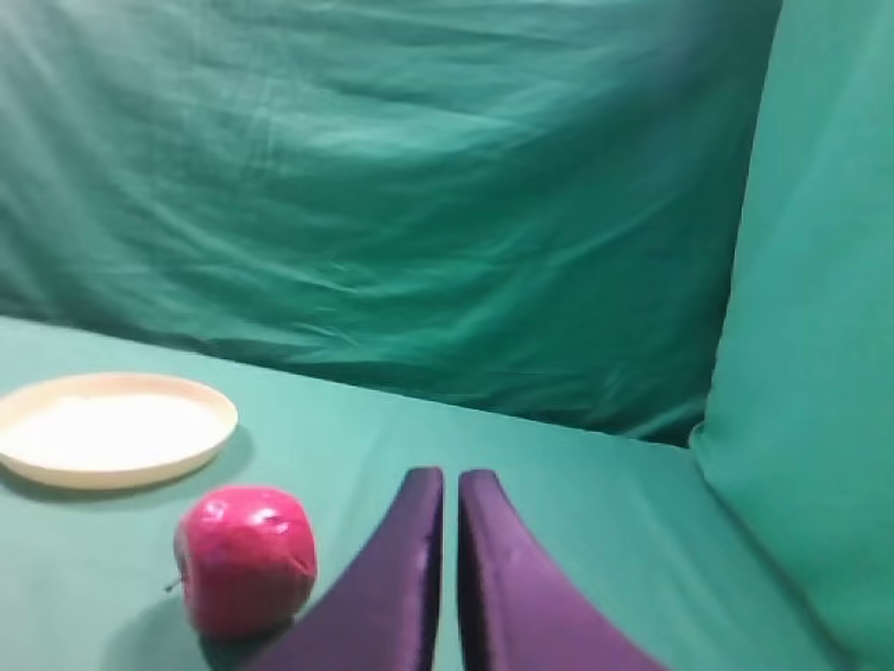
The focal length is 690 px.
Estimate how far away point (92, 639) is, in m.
0.37
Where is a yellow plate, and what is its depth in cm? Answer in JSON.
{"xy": [104, 429], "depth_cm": 57.6}
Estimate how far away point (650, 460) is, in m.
0.68
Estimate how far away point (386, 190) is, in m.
0.73
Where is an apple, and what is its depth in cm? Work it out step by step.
Pixel: (243, 544)
Endpoints: (232, 486), (261, 632)
Size in pixels = √((261 − 232)² + (632 − 486)²) = 149 px
Real size ≈ 7.9 cm
Distance = focal length × real size ÷ size in pixels = 690 × 7.9 ÷ 149 = 36.6 cm
